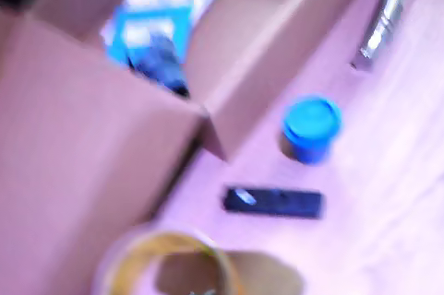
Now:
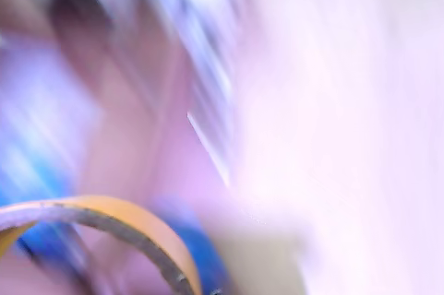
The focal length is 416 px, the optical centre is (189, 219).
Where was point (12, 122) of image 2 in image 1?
out of view
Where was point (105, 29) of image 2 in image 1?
out of view
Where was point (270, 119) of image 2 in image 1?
[431, 32]
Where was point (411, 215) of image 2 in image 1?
out of view
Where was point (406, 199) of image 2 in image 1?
out of view
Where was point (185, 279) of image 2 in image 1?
moved
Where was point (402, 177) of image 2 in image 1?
out of view
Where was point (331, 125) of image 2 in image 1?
out of view
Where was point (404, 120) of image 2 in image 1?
out of view
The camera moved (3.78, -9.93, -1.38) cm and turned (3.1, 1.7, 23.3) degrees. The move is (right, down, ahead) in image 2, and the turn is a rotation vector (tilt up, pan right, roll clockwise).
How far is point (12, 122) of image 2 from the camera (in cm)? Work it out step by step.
Same point in image 1: out of view, so can't triangulate
Estimated depth ≈ 43.2 cm
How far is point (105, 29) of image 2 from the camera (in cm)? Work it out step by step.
Same point in image 1: out of view, so can't triangulate
Estimated depth ≈ 39.6 cm
